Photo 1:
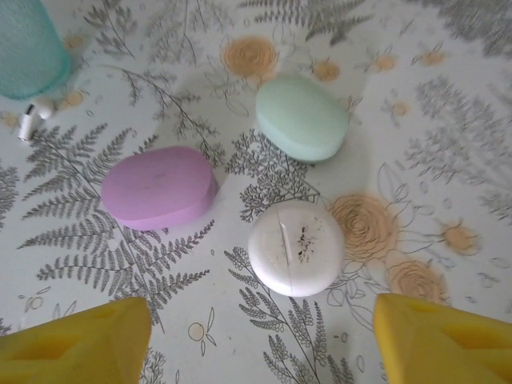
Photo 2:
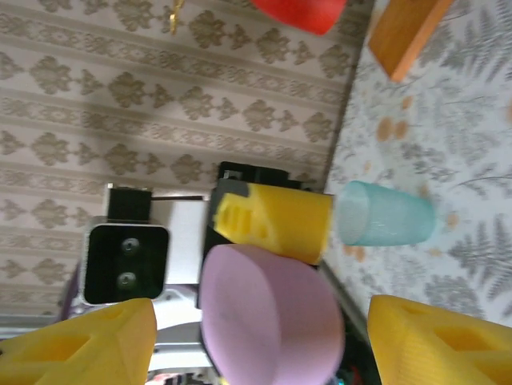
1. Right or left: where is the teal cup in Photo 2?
Right.
